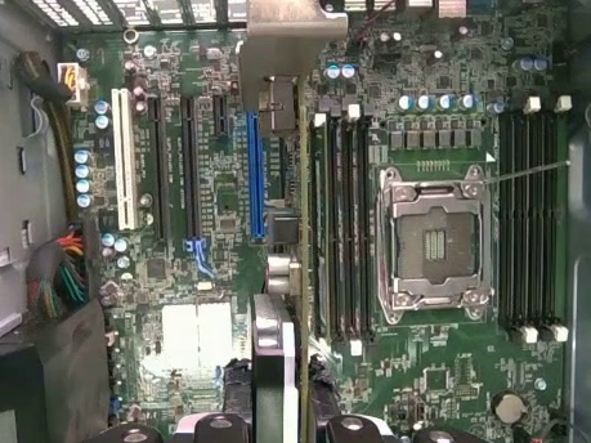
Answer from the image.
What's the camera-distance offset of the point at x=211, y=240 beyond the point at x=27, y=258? 7.2 cm.
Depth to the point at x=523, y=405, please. 35.4 cm.
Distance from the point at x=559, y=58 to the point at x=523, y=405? 23.2 cm.
